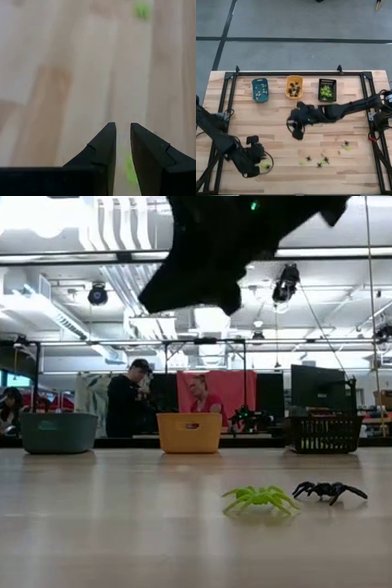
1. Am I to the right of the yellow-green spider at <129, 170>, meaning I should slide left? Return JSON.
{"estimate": false}
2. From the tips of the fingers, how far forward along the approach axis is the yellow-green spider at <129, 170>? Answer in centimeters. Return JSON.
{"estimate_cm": 4.9}
